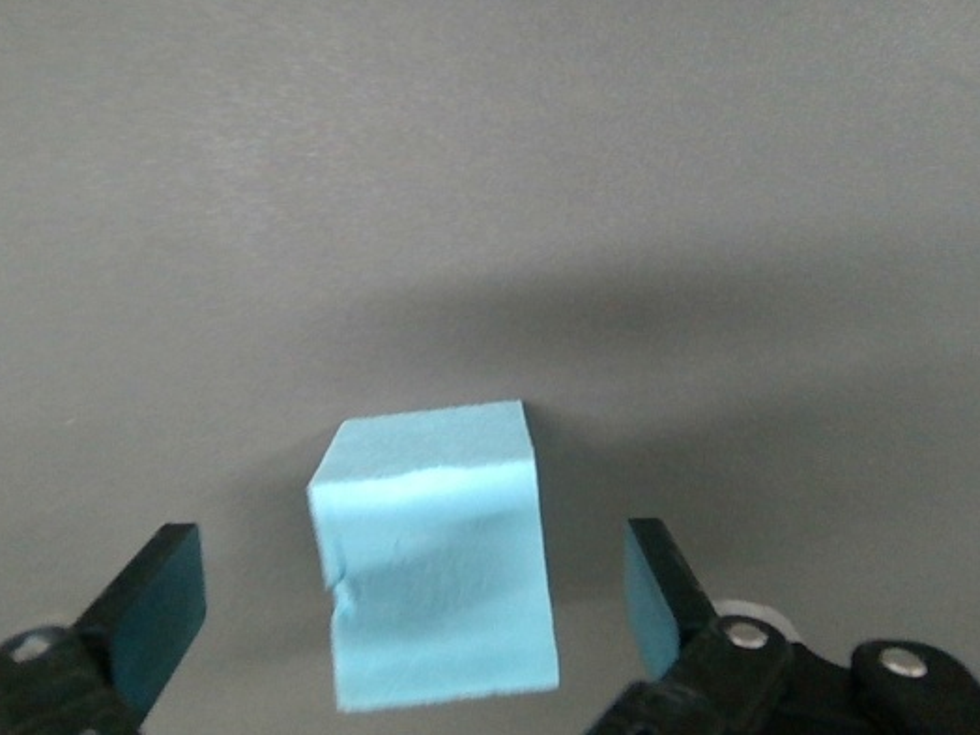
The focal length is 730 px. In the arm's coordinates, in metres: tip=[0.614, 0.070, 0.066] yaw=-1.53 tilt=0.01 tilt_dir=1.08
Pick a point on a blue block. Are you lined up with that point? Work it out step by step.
Blue block: pixel (434, 576)
Spot straight below the gripper: (419, 552)
Error right in the image ≈ 0.004 m
Error up in the image ≈ -0.006 m
Image right, in the arm's axes = (cos(yaw), sin(yaw)) = (cos(-1.53), sin(-1.53)) = (0.041, -0.999)
Image up, in the arm's axes = (-sin(yaw), cos(yaw)) = (0.999, 0.041)
Move = error right × image right + error up × image up = 0.004 × (0.041, -0.999) + (-0.006) × (0.999, 0.041) = (-0.006, -0.004) m
New position = tip + move = (0.614, 0.070) + (-0.006, -0.004) = (0.608, 0.066) m
Distance to move = √((-0.006)² + (-0.004)²) = 0.007 m
Lined up (within 0.02 m)? 0.007 < 0.02, so yes
